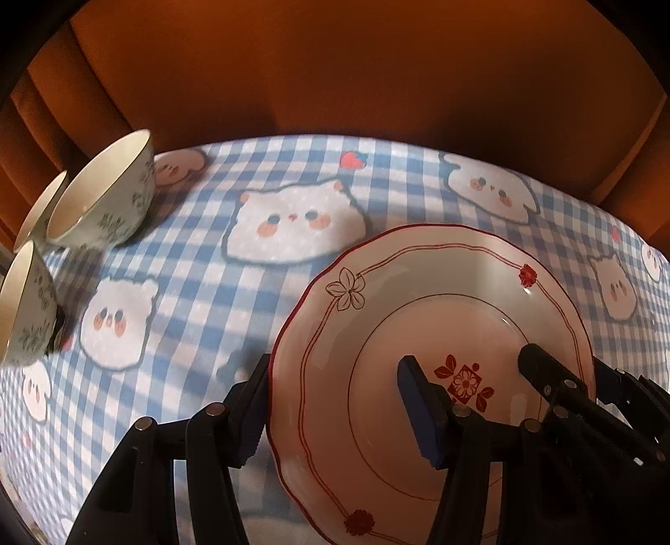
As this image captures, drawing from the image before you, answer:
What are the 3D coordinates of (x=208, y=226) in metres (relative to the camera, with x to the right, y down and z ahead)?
(-0.102, -0.052, 0.180)

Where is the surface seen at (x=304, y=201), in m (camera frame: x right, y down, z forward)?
(-0.026, -0.070, 0.187)

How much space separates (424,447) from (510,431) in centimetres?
3.1

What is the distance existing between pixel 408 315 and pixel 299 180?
14.2cm

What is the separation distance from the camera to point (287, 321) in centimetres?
11.1

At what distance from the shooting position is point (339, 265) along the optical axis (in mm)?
120

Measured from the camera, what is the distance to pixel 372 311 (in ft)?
0.42

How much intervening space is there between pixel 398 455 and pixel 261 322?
4.09 inches

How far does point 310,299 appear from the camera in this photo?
11.3cm

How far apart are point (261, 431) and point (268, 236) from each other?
0.13 metres

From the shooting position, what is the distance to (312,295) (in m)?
0.11

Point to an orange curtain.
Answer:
(335, 63)

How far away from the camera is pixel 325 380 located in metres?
0.11

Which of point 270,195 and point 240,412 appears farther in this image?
point 270,195

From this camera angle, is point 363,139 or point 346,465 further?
point 363,139

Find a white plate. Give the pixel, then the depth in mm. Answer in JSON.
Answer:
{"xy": [419, 302], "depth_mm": 135}

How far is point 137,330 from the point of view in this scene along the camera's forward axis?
0.14 meters

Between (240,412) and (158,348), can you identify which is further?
(158,348)

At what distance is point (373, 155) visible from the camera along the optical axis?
206mm
